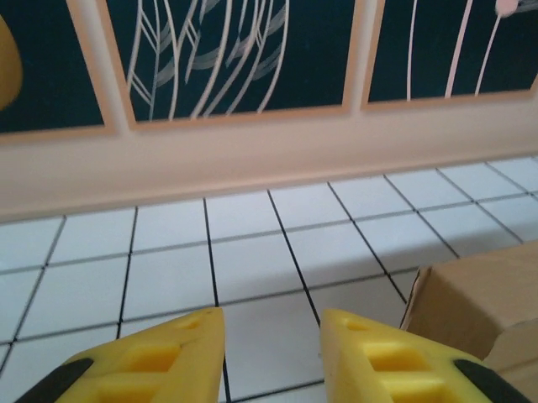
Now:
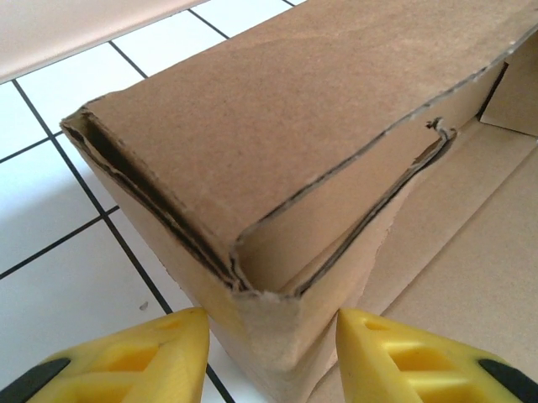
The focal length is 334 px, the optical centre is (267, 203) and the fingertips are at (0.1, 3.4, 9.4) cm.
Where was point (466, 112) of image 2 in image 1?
out of view
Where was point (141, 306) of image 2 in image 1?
[319, 353]
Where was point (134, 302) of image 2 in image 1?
[314, 349]
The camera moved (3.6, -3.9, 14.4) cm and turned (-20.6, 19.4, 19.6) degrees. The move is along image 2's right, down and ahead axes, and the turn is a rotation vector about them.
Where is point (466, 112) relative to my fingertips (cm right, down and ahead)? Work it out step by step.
In image 1: out of view, so can't triangulate
Depth by eye ≈ 27.4 cm
Right of the camera ≈ 16.6 cm
Down from the camera ≈ -7.6 cm
From the fingertips = (right, down, depth) - fingertips = (16.6, -7.6, 27.4) - (0.1, 3.4, 9.4) = (16.5, -11.0, 18.0) cm
Would closing now pinch that exact spot? no
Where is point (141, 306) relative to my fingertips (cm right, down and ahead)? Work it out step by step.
In image 1: (319, 353)
Lens distortion: small
With the camera's turn undone = (319, 353) rotated by (20.6, -19.4, -19.6) degrees = (230, 219)
Parallax in x = 230 - 141 = 89 px
Pixels from centre = 230 - 267 = -37 px
Depth = (focal length · move right - pixels from centre · move ahead) / parallax = (334 · 3.6 - (-37) · 14.4) / 89 = (1202.4 - (-532.8)) / 89 = 1735.2 / 89 = 19.5 cm
Right of the camera = (x - centre x) · depth / focal length = (141 - 267) · 19.5 / 334 = -7.4 cm
Down from the camera = (y - centre y) · depth / focal length = (306 - 203) · 19.5 / 334 = 6.0 cm
From the fingertips = (right, down, depth) - fingertips = (-7.4, 6.0, 19.5) - (0.1, 3.4, 9.4) = (-7.5, 2.6, 10.1) cm
Would closing now pinch that exact spot? no
